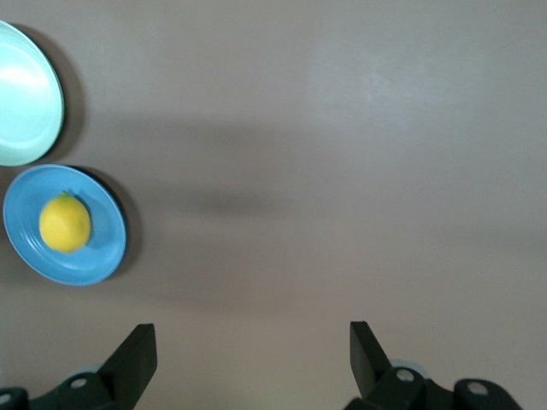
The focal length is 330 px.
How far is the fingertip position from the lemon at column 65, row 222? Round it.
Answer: About 43 cm from the lemon at column 65, row 222.
